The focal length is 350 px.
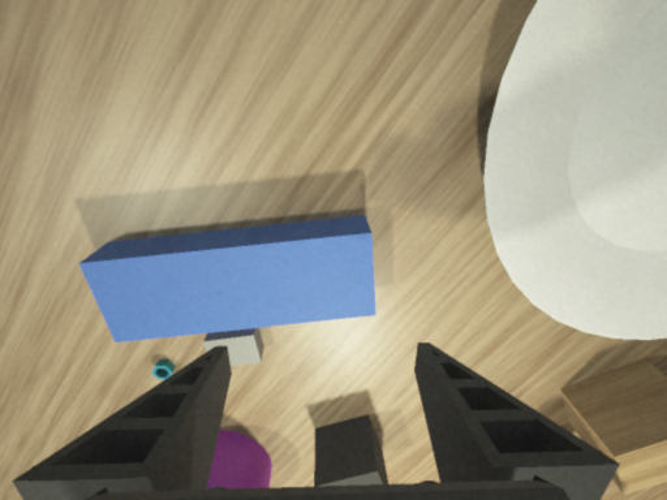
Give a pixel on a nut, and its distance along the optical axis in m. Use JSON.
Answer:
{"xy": [162, 373], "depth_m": 0.252}

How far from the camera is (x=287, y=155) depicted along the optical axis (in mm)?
193

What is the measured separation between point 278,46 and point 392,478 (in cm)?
35.8

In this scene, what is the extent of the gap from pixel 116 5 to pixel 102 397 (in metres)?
0.260

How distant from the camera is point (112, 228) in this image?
0.678 ft

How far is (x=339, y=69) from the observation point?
0.578ft

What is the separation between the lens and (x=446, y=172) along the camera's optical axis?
0.201m

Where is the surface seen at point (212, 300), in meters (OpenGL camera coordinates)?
(-0.069, -0.029, -0.198)

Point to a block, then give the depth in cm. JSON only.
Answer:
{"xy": [235, 279], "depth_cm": 19.3}

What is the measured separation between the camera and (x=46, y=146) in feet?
0.609

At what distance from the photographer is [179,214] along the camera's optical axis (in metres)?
0.205

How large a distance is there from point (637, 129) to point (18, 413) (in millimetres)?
461

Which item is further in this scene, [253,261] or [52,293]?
[52,293]

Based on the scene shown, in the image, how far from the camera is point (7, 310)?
227 mm

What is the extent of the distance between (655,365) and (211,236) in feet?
1.148

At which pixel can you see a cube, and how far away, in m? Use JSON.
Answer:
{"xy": [348, 453], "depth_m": 0.259}

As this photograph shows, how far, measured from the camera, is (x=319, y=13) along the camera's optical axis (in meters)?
0.166

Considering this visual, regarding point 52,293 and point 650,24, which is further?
point 52,293

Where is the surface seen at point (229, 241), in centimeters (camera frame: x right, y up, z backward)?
(-5.8, 0.5, -19.2)

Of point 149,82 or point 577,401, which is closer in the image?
point 149,82
